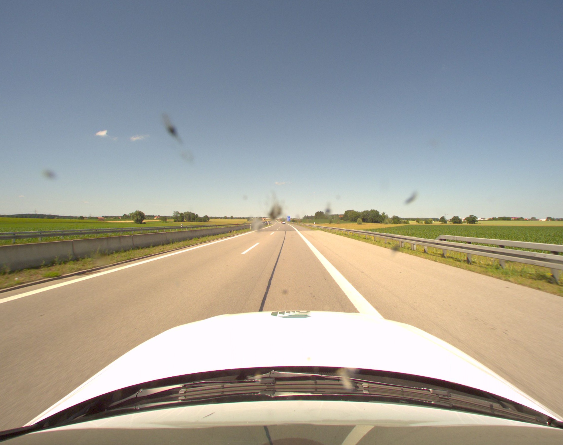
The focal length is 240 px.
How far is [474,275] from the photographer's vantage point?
21.3 feet

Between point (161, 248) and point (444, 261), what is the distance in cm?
1411

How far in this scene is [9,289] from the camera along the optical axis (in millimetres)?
6105

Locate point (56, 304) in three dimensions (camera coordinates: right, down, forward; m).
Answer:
(-4.45, 1.60, 4.94)

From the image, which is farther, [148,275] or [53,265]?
[53,265]

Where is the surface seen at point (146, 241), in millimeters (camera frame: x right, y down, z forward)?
(-7823, 1074, 14245)

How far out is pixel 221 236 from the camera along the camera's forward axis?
26.2m

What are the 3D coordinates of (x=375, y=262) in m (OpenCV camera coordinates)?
(3.45, 1.45, 8.75)

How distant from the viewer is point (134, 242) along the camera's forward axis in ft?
43.3

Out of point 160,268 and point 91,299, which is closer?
point 91,299

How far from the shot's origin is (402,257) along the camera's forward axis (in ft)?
31.6

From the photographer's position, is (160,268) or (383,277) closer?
(383,277)

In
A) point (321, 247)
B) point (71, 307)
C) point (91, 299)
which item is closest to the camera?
point (71, 307)

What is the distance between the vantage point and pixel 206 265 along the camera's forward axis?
8.96m

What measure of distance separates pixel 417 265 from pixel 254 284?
5699 mm

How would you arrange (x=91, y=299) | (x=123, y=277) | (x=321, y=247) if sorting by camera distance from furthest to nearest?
(x=321, y=247), (x=123, y=277), (x=91, y=299)

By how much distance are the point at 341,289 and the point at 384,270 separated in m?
2.65

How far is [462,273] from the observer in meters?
6.74

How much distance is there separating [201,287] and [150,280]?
1.92 metres

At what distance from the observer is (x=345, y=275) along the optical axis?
269 inches

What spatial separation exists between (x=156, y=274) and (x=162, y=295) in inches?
99.7

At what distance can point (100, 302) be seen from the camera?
16.2 feet

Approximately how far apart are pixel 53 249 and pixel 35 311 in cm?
555
